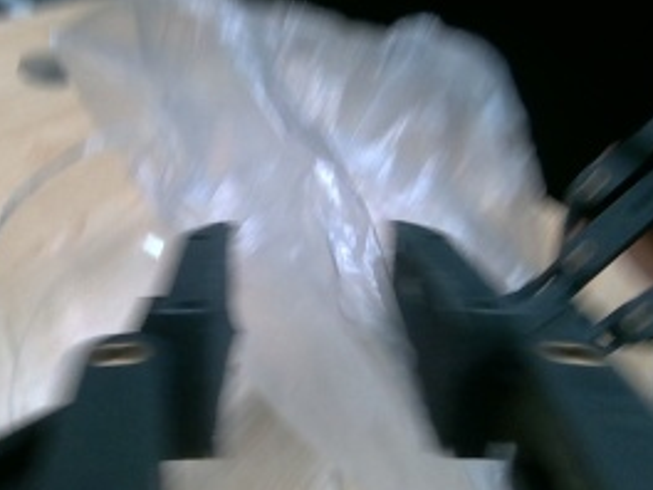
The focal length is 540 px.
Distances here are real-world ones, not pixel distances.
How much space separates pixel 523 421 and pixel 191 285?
49 millimetres

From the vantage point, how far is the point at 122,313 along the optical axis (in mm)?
301

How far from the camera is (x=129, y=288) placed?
1.030 ft

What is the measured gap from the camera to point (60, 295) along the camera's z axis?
0.294 metres

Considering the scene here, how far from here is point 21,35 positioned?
442mm

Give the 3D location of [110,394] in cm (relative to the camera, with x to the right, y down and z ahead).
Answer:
(-2.5, 1.7, 5.9)

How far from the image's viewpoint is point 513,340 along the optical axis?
74mm

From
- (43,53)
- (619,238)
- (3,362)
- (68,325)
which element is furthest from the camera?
(43,53)

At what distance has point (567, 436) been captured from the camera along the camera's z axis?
0.191ft

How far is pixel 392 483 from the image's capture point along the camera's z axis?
0.945 feet

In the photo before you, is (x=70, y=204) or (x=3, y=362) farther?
(x=70, y=204)

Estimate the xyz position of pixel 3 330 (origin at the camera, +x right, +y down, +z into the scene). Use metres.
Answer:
(-0.173, 0.046, 0.268)

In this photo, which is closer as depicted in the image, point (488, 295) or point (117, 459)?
point (117, 459)

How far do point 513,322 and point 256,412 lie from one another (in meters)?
0.238

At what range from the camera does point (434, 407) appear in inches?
3.41

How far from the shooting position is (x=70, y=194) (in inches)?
13.58

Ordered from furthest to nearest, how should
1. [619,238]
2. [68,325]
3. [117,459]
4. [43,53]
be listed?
[43,53]
[68,325]
[619,238]
[117,459]

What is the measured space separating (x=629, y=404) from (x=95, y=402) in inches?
2.28

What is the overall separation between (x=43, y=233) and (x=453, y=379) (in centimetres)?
30.8

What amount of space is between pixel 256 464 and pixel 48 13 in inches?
17.84

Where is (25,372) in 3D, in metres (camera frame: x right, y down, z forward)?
(-0.154, 0.066, 0.259)

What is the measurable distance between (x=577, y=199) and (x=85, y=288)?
0.845 feet

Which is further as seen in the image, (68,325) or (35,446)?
(68,325)
